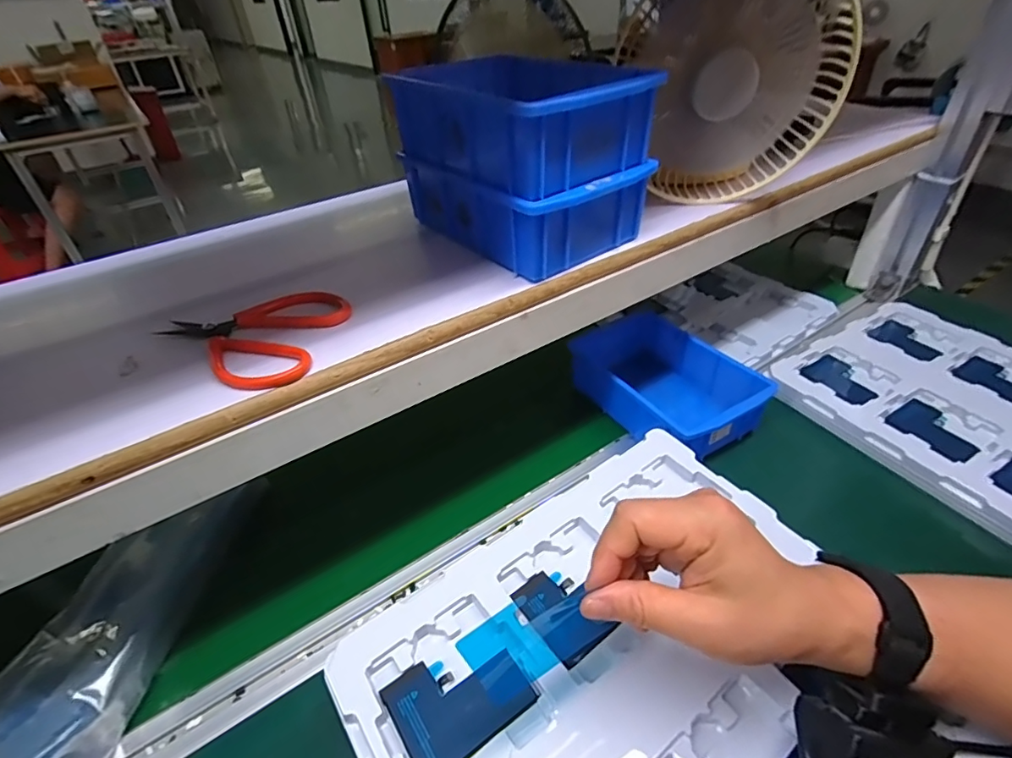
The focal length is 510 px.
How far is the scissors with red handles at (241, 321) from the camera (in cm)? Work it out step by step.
Opposite edges: (156, 334), (336, 294)
Actual size: about 12.3 cm
Size in pixels = sqrt((336 - 156)^2 + (334 - 294)^2) = 184 px
Depth = focal length * actual size / size in pixels = 510 * 12.3 / 184 = 34.1 cm
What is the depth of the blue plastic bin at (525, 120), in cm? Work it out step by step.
Opposite edges: (394, 112), (651, 133)
Actual size: about 20.3 cm
Size in pixels = sqrt((651 - 394)^2 + (133 - 112)^2) = 258 px
Depth = focal length * actual size / size in pixels = 510 * 20.3 / 258 = 40.1 cm
